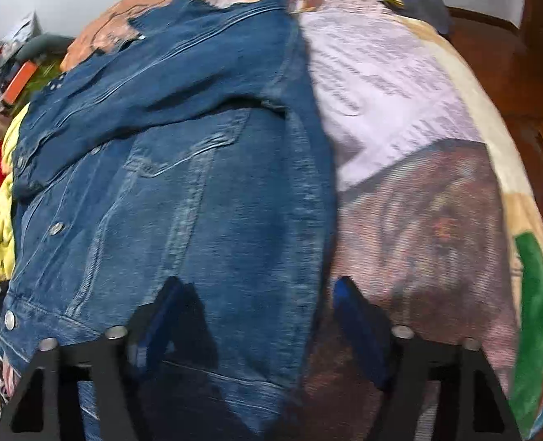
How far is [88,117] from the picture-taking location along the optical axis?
224 mm

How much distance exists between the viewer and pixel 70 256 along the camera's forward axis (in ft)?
0.481

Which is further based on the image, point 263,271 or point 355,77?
point 355,77

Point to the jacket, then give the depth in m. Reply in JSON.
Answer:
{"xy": [182, 176], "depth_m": 0.155}

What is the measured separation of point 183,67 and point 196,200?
13.7 cm

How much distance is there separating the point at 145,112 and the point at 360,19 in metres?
0.261

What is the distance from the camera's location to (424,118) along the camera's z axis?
0.135 meters

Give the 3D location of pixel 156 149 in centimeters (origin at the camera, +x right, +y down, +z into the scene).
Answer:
(-9.0, -5.6, 18.1)

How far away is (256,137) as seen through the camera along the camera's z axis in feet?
0.519

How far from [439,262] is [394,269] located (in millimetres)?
23

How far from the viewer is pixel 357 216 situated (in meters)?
0.121

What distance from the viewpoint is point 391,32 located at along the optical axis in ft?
0.619

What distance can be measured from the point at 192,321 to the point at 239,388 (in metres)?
0.037

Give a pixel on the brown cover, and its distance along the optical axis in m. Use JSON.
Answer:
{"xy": [429, 234], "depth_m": 0.104}

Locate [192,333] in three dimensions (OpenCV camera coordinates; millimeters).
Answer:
(-34, 50, 100)

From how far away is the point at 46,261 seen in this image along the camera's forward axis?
0.148 meters

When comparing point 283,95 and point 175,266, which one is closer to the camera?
point 175,266

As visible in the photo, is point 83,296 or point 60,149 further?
point 60,149

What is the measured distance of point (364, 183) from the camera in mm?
130
